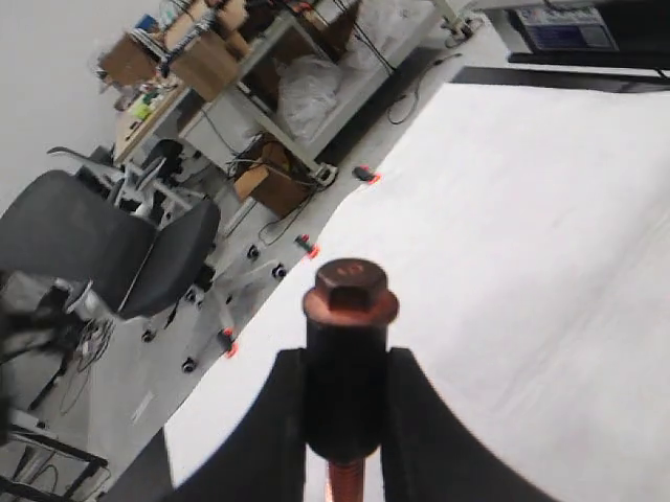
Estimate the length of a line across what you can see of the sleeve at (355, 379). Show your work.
Real size ≈ 1.6 cm
Edges: (303, 378), (385, 380)
Apparent size = √((385 - 303)² + (380 - 378)²) = 82 px
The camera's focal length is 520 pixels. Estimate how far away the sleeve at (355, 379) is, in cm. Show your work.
Distance from the camera = focal length × real size / apparent size = 520 × 1.6 / 82 = 10.1 cm
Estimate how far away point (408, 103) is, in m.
2.43
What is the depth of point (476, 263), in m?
0.47
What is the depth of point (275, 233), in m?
2.66
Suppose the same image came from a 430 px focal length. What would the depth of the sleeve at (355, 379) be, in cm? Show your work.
Distance from the camera = focal length × real size / apparent size = 430 × 1.6 / 82 = 8.4 cm
